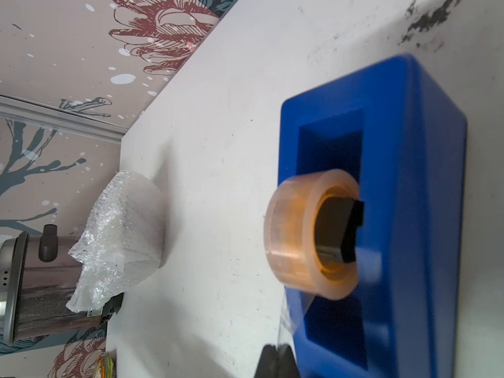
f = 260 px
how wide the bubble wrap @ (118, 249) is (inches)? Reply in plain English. A grasp on the bubble wrap @ (118, 249) requires a jaw opening of about 4.6 inches.
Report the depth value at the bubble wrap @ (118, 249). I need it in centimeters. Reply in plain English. The bubble wrap @ (118, 249) is at a depth of 32.9 centimeters.
